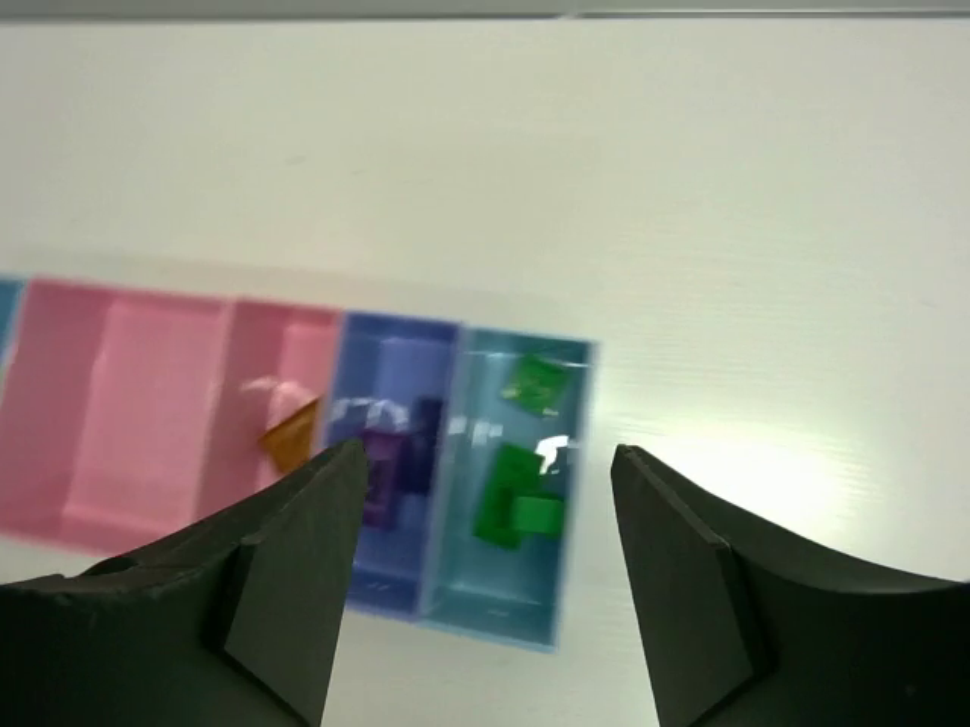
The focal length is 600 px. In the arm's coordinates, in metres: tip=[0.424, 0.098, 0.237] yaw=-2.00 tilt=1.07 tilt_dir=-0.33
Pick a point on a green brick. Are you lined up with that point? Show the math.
Green brick: pixel (537, 382)
Spot straight below the gripper: (552, 478)
Error right in the image ~ -0.007 m
Error up in the image ~ 0.062 m
Image right, in the arm's axes = (cos(yaw), sin(yaw)) = (cos(-2.00), sin(-2.00)) = (-0.416, -0.909)
Image up, in the arm's axes = (-sin(yaw), cos(yaw)) = (0.909, -0.416)
Move = error right * image right + error up * image up = -0.007 * (-0.416, -0.909) + 0.062 * (0.909, -0.416) = (0.059, -0.019) m
New position = tip + move = (0.424, 0.098) + (0.059, -0.019) = (0.483, 0.079) m
Length of the move = sqrt(0.059**2 + (-0.019)**2) = 0.062 m
Lined up (within 0.02 m)? 0.062 >= 0.02, so no
